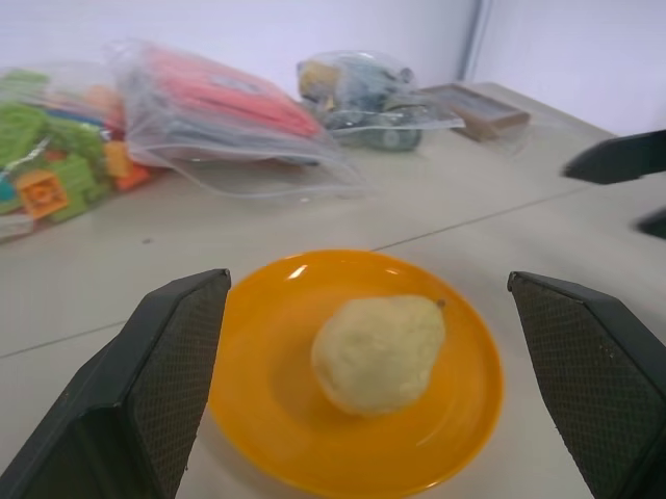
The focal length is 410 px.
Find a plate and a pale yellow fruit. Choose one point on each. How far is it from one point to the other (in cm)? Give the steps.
Plate: at (269, 404), depth ≈ 24.4 cm
Pale yellow fruit: at (376, 350), depth ≈ 21.6 cm
Offset across the image ≈ 7.2 cm
Depth offset = 24.4 - 21.6 = 2.8 cm
Distance = sqrt(offset across the image^2 + depth offset^2) = sqrt(7.2^2 + 2.8^2) = 7.7 cm
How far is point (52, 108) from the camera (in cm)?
36.6
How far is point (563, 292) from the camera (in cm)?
8.0
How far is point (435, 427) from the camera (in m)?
0.240
